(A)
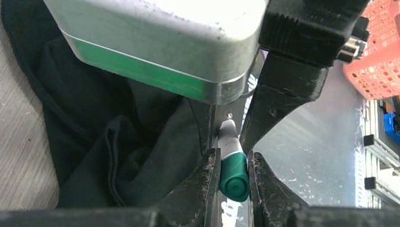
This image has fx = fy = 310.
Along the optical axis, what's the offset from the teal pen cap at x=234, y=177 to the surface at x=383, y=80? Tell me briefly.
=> Around 23.1 in deeper.
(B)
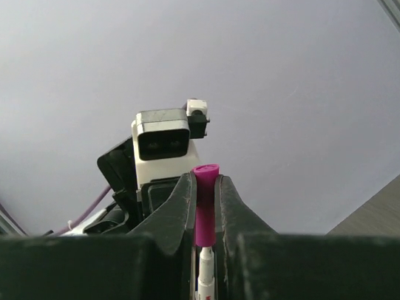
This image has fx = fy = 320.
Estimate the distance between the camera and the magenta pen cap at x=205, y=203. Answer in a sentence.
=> That's 4.1 in.
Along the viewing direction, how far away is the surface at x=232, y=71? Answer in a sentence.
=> The depth is 28.9 in.
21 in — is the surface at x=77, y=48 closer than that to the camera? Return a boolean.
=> false
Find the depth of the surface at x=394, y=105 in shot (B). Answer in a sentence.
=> Its depth is about 29.4 in.
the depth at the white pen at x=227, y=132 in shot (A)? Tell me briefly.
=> Maybe 7.1 in.
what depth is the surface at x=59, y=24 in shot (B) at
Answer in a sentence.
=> The depth is 28.2 in.
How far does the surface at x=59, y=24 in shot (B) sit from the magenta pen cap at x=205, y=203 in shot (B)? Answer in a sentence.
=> It's about 29.5 in.
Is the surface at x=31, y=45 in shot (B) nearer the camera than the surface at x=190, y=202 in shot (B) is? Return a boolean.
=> false
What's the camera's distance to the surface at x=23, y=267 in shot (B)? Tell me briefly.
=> Around 1.3 in.
